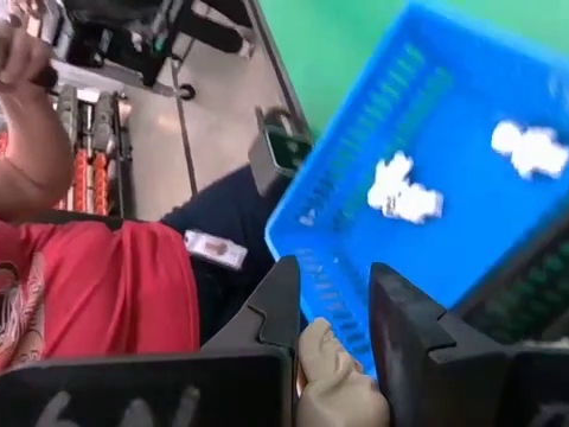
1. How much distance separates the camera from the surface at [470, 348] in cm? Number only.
5.9
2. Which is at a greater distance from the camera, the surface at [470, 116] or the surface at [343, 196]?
surface at [343, 196]
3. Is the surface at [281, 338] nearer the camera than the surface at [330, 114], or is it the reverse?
surface at [281, 338]
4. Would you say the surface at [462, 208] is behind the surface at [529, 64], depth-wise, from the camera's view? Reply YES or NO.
YES.
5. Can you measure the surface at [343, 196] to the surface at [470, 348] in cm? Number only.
19.6
